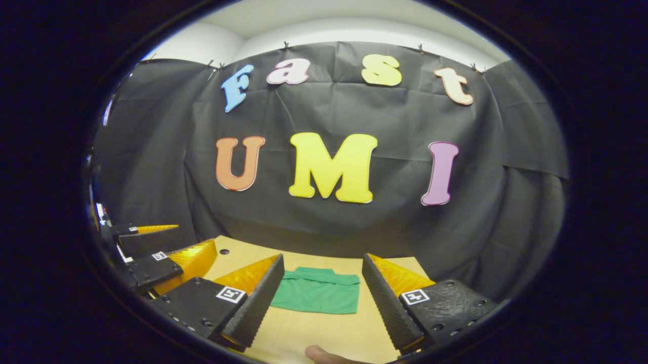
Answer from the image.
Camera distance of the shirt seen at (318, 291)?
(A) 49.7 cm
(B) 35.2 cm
(A)
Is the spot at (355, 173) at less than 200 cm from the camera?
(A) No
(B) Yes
(B)
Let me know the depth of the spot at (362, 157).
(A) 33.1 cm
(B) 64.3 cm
(B)
